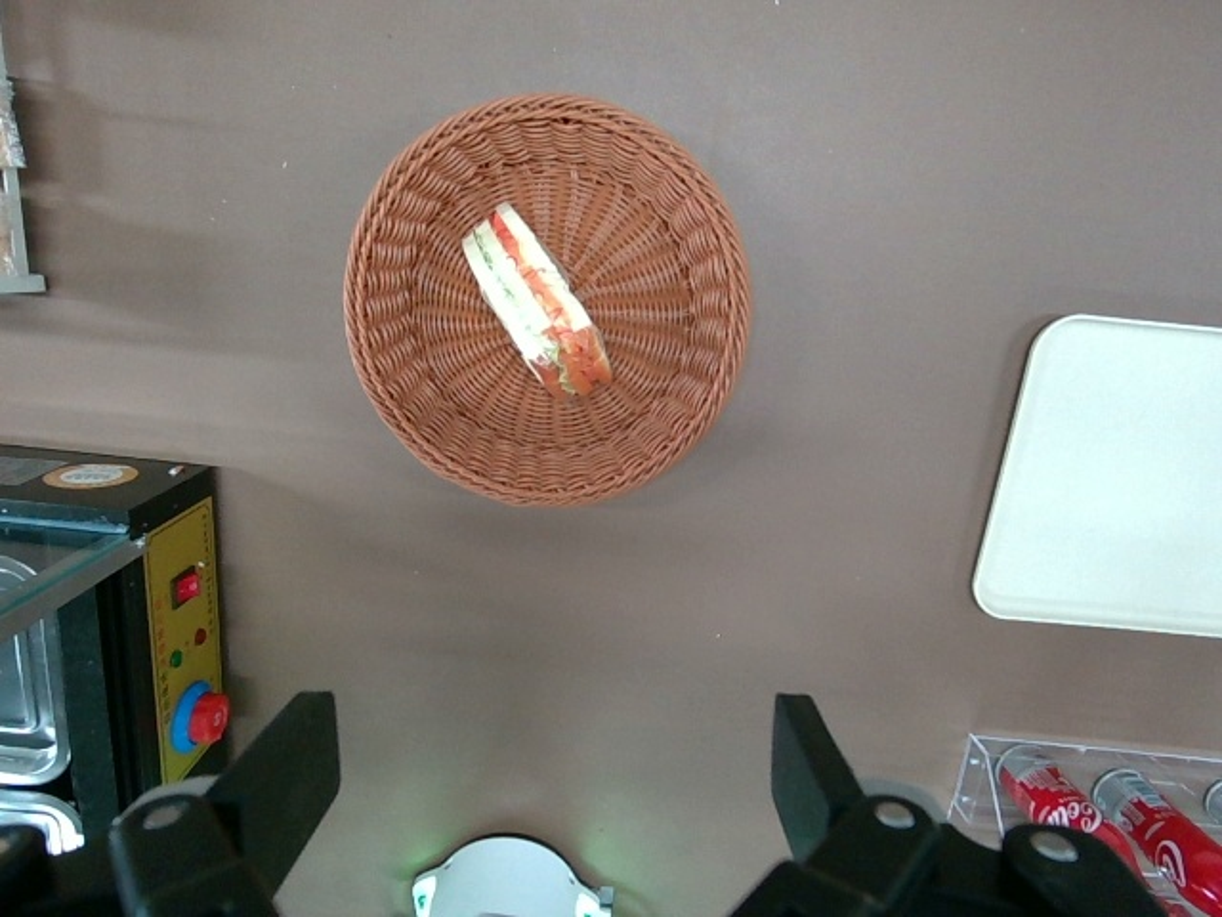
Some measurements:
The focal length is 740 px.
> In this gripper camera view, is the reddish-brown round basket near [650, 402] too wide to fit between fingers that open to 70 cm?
no
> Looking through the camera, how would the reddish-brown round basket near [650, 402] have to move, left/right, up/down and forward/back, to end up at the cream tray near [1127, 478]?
right 40.4 cm, down 6.2 cm and forward 2.7 cm
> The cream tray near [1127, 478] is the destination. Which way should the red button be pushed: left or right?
right
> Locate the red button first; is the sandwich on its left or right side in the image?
right
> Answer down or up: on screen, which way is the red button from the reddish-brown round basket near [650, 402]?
down
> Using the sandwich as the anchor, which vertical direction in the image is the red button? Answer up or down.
down
